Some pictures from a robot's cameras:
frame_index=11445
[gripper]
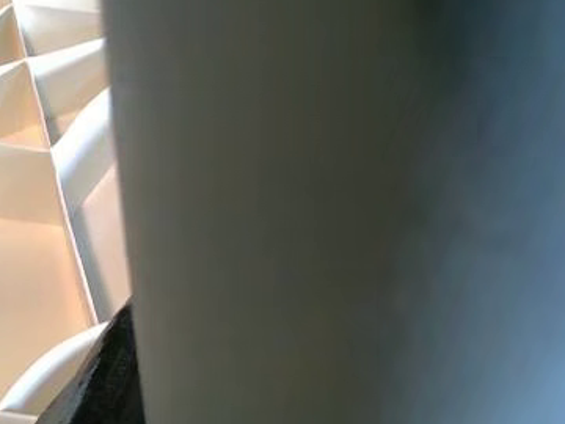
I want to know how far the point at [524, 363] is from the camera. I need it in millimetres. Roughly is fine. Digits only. 50
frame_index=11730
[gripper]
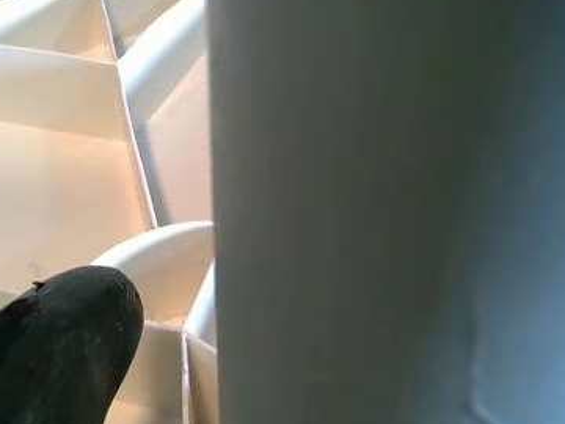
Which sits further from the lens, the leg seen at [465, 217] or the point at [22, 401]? point at [22, 401]
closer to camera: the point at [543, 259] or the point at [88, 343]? point at [543, 259]
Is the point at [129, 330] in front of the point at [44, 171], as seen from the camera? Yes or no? Yes.
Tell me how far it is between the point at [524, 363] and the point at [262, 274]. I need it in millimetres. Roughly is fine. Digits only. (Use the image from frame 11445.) 22
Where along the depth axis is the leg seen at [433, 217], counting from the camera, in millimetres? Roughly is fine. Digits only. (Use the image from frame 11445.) 44
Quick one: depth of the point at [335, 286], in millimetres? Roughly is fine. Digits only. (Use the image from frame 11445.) 48
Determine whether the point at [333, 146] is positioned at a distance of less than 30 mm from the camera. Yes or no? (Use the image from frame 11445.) No.
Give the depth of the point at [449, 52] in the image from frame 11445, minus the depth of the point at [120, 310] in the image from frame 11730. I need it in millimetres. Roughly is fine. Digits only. -47
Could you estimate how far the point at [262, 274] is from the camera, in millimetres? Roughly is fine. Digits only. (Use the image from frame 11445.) 49
